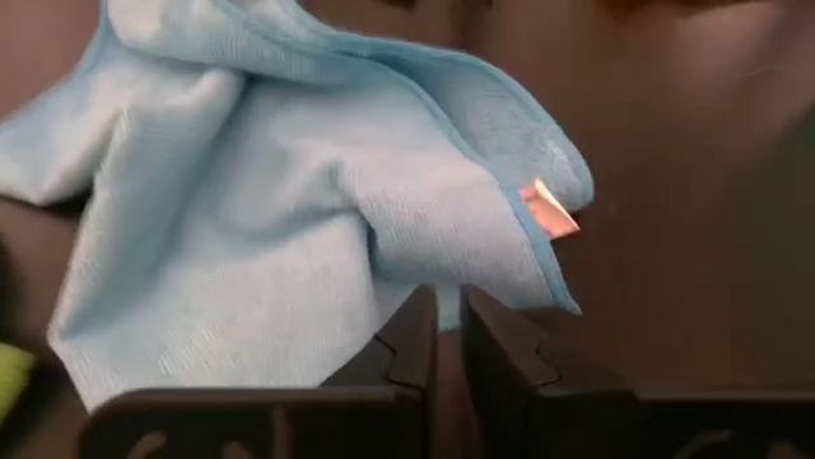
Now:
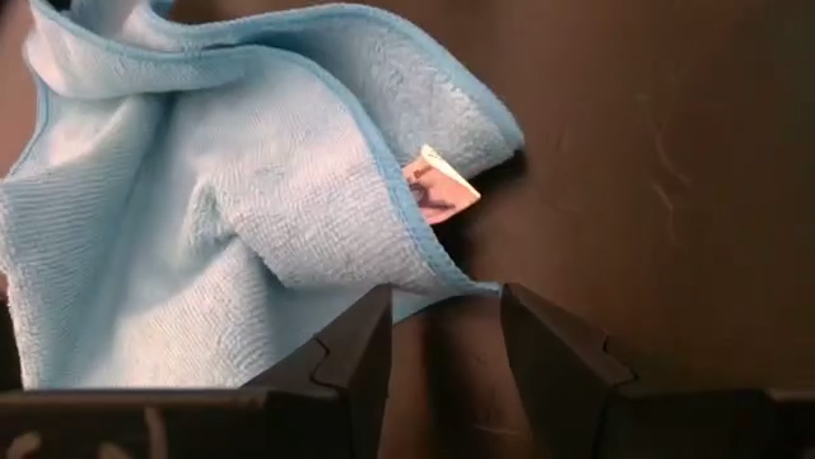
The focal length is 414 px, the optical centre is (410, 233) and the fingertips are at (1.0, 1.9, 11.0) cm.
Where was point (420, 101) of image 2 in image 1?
[515, 148]
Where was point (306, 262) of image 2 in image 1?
[428, 246]
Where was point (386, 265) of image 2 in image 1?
[503, 263]
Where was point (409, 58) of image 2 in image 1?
[511, 113]
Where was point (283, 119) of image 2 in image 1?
[386, 129]
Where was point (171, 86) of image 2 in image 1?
[279, 72]
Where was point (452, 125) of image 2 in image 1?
[548, 173]
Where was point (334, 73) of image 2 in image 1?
[440, 106]
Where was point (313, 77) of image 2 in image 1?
[420, 103]
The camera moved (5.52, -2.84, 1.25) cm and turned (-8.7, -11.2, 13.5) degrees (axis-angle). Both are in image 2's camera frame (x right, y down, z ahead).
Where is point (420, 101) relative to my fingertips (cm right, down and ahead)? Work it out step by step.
Same point in image 1: (515, 148)
Lens distortion: small
Corrected for the turn = (515, 148) rotated by (8.7, 11.2, -13.5) degrees = (580, 36)
Parallax in x = 580 - 420 = 160 px
Pixels from centre = 580 - 410 = 170 px
Depth = (focal length * move right - pixels from centre * move ahead) / parallax = (414 * 5.52 - 170 * 1.25) / 160 = (2285.28 - 212.5) / 160 = 2072.78 / 160 = 13.0 cm
Right of the camera = (x - centre x) * depth / focal length = (420 - 410) * 13.0 / 414 = 0.3 cm
Down from the camera = (y - centre y) * depth / focal length = (101 - 233) * 13.0 / 414 = -4.1 cm
From the fingertips = (right, down, depth) - fingertips = (0.3, -4.1, 13.0) - (1.0, 1.9, 11.0) = (-0.7, -6.0, 2.0) cm
Would closing now pinch that exact spot? no
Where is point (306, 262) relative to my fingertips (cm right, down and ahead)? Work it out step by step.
Same point in image 1: (428, 246)
Lens distortion: small
Corrected for the turn = (428, 246) rotated by (8.7, 11.2, -13.5) degrees = (506, 168)
Parallax in x = 506 - 306 = 200 px
Pixels from centre = 506 - 410 = 96 px
Depth = (focal length * move right - pixels from centre * move ahead) / parallax = (414 * 5.52 - 96 * 1.25) / 200 = (2285.28 - 120) / 200 = 2165.28 / 200 = 10.8 cm
Right of the camera = (x - centre x) * depth / focal length = (306 - 410) * 10.8 / 414 = -2.7 cm
Down from the camera = (y - centre y) * depth / focal length = (262 - 233) * 10.8 / 414 = 0.8 cm
From the fingertips = (right, down, depth) - fingertips = (-2.7, 0.8, 10.8) - (1.0, 1.9, 11.0) = (-3.7, -1.1, -0.2) cm
Would closing now pinch that exact spot? maybe
